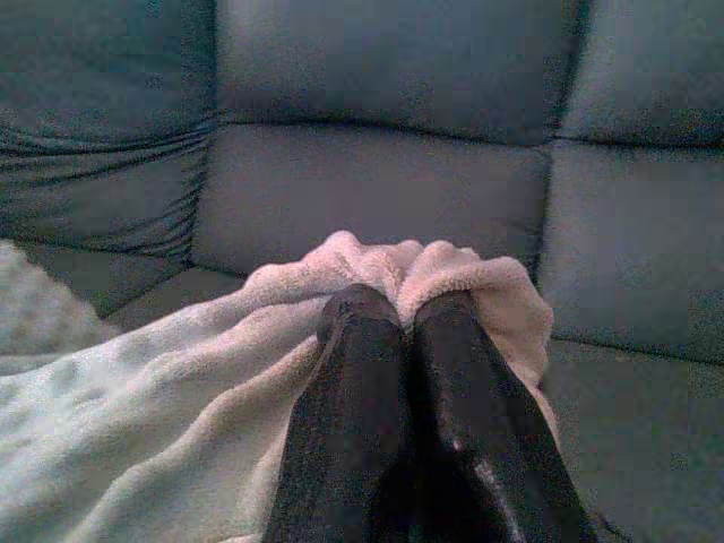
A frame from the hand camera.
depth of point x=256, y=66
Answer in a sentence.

From the lens, point x=256, y=66 is about 26.0 inches away.

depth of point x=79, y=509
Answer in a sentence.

From the lens, point x=79, y=509 is about 3.6 inches away.

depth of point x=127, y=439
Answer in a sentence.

From the lens, point x=127, y=439 is about 3.9 inches away.

